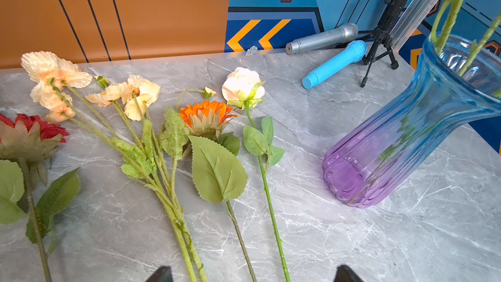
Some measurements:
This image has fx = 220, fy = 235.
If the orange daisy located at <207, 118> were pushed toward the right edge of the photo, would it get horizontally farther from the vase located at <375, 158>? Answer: No
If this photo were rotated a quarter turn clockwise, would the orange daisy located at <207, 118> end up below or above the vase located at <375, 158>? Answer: Above
